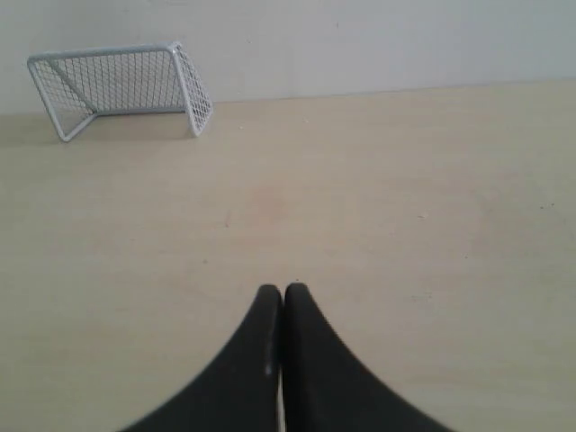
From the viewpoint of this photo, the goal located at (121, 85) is 62.6 cm away.
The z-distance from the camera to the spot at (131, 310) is 34.6 cm.
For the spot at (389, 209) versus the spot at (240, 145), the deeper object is the spot at (240, 145).
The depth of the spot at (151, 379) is 29.3 cm.
